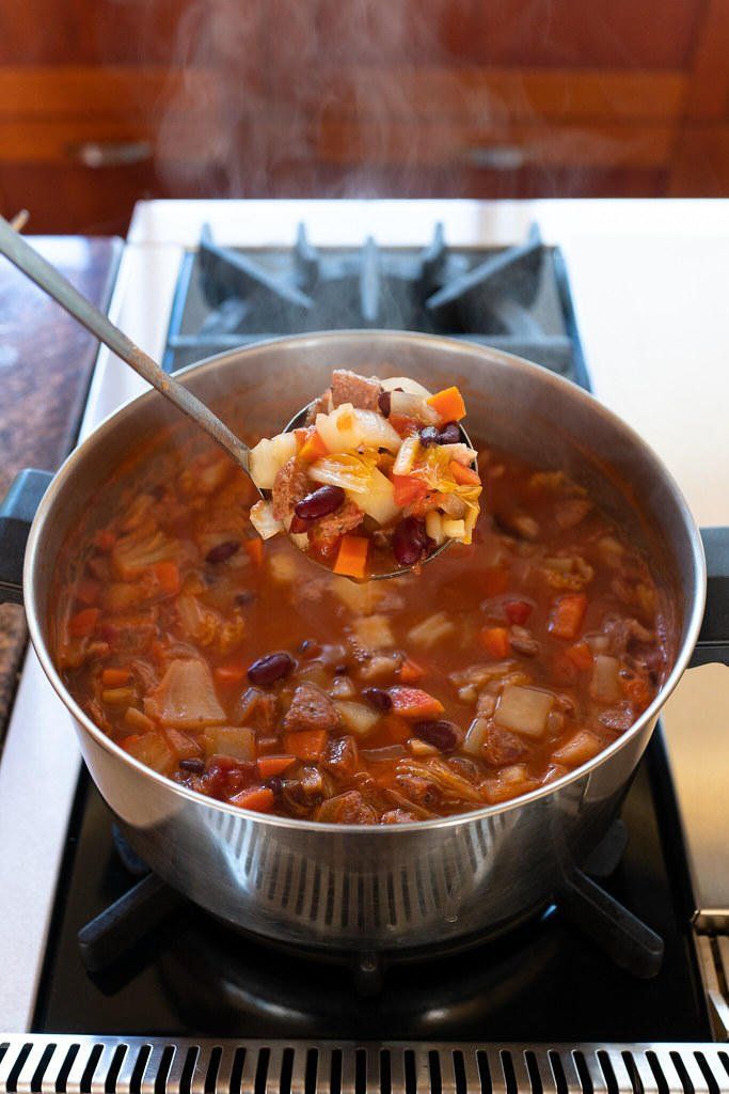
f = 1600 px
Is distance camera to the stove burner at x=370, y=965 smaller than 27 cm? Return a boolean. false
Estimate the distance from the camera to the spot at pixel x=276, y=731. Give it in cm. Leave out the unit. 71
Checking: how far is the spot at pixel x=471, y=751 from my camera right now? Give it in cm. Leave out the unit. 70
please estimate depth for the spot at pixel x=488, y=878
Give it in cm. Leave out the unit. 59
Please report the distance between the lens and the spot at pixel x=171, y=547. Give it in cm. Leave out the unit. 78
